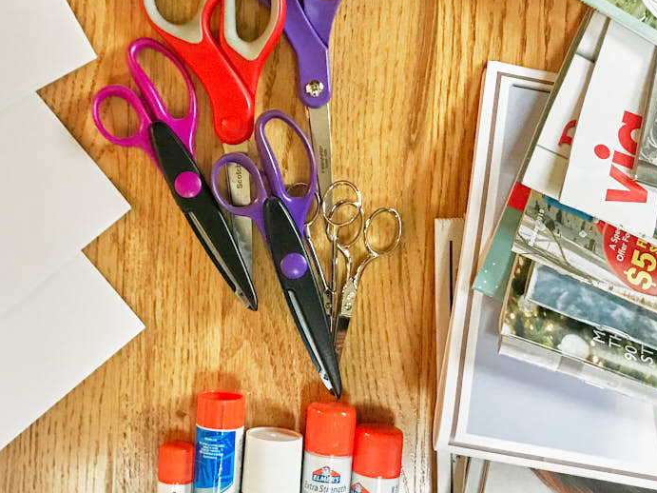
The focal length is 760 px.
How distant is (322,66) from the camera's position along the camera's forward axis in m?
0.62

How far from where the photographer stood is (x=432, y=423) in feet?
2.21

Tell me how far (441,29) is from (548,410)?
0.33m

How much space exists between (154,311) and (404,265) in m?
0.22

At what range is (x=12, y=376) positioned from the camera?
62cm

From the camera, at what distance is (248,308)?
66 centimetres

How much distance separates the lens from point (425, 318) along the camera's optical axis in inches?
26.5

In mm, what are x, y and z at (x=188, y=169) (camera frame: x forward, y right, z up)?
(603, -113, 62)

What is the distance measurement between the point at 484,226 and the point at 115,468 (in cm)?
38

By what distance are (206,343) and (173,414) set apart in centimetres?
7

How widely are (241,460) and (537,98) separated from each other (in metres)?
0.40

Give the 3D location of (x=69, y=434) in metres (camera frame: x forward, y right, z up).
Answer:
(0.65, -0.23, -0.17)

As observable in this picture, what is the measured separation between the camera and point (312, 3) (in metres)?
0.61

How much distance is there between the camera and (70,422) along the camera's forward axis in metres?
0.65

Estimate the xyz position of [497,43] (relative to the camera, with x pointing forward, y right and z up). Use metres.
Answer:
(0.66, 0.14, 0.17)

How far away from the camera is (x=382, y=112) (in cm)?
65

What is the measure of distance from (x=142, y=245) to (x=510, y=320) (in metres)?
0.31

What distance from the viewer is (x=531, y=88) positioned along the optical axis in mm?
657
